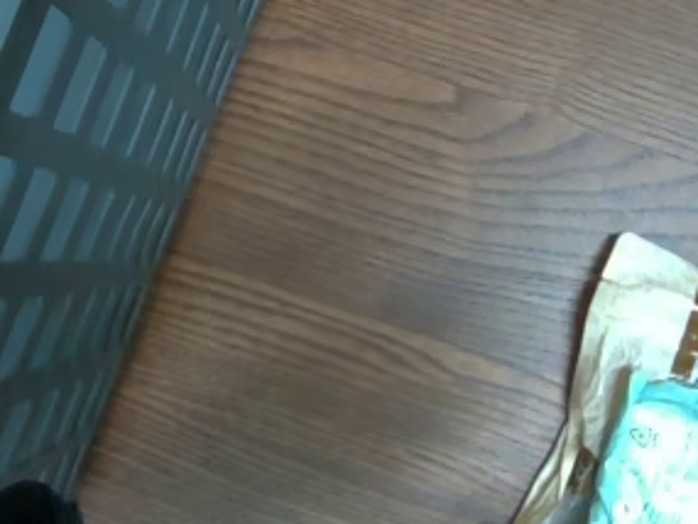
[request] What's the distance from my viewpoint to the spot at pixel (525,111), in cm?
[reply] Around 39.0 cm.
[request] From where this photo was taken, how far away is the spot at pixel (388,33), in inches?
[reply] Roughly 15.7 in.
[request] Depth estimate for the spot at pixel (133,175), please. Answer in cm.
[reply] Somewhere near 30.2 cm.
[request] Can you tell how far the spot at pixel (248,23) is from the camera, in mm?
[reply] I'd say 384 mm.
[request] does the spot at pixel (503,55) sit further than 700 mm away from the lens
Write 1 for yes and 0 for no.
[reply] 0
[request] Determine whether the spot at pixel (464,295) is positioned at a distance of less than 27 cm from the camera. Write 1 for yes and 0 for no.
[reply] 0
